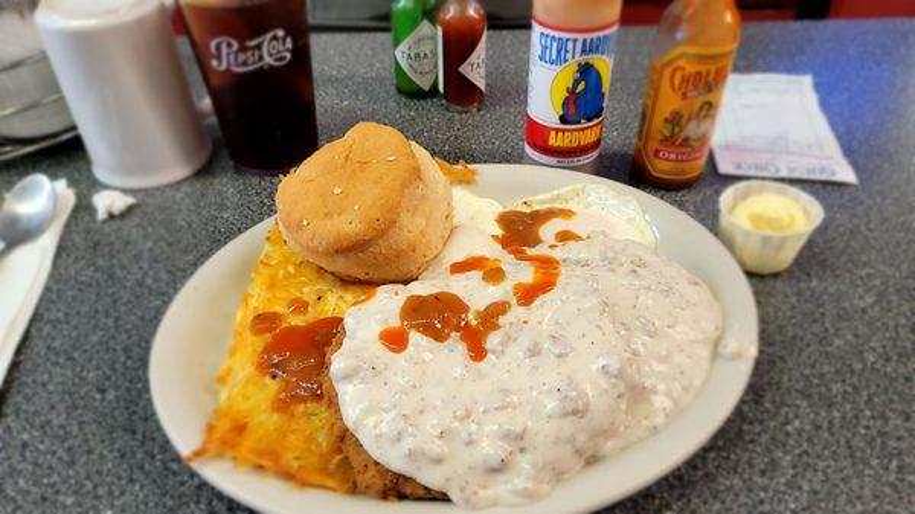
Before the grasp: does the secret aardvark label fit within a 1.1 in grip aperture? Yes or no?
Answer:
No.
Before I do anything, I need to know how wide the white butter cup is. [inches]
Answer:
2.2 in.
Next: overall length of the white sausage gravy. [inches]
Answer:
7.2 in.
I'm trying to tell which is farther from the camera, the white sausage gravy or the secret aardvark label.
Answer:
The secret aardvark label.
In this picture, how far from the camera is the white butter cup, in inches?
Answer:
20.6 in.
